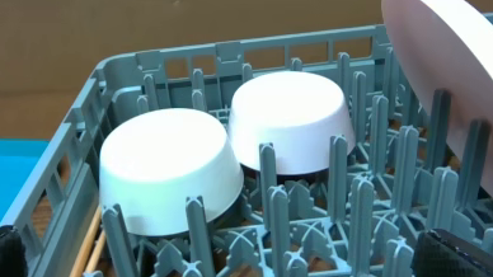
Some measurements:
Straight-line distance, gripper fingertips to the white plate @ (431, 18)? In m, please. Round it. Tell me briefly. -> 0.21 metres in a straight line.
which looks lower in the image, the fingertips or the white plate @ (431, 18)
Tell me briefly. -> In the image, the fingertips appear lower than the white plate @ (431, 18).
